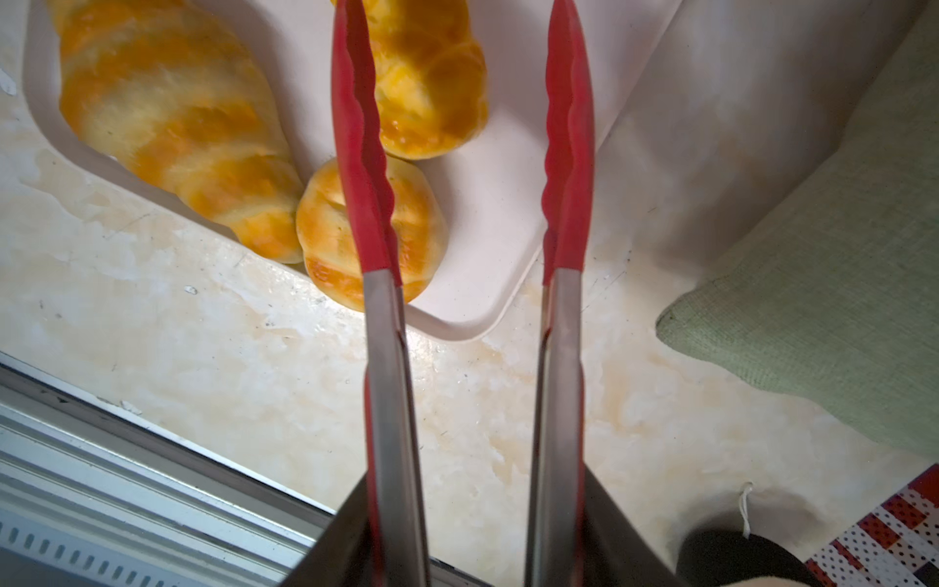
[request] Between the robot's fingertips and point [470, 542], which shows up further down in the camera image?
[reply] point [470, 542]
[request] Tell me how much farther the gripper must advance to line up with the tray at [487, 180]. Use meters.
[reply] 0.141
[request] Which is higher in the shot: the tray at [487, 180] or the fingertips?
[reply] the tray at [487, 180]
